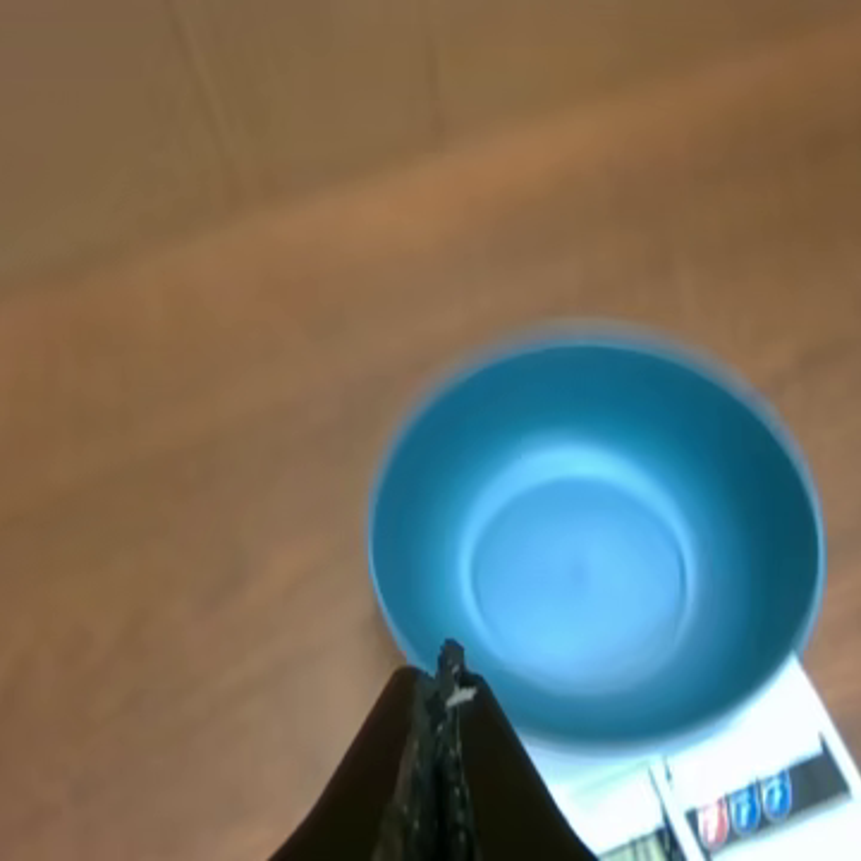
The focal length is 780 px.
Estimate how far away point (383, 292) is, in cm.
48.4
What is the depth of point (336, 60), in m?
0.472
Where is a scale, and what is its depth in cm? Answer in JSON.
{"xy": [756, 797], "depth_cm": 31.5}
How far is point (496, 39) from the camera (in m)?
0.500
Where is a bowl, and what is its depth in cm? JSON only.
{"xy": [596, 515], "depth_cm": 36.1}
